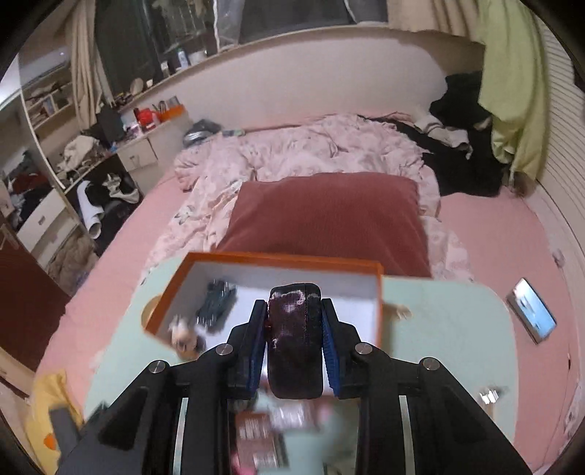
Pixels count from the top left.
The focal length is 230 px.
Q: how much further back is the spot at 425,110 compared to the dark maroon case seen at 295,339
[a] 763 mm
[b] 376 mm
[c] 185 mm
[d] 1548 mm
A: a
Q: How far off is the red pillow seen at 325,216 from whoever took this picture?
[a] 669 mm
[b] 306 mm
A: b
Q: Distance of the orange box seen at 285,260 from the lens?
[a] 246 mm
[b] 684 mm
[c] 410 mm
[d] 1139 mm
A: a
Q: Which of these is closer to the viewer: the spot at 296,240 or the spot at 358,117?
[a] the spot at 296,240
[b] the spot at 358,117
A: a
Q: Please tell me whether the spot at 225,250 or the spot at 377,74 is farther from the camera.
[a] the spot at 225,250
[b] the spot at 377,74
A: b
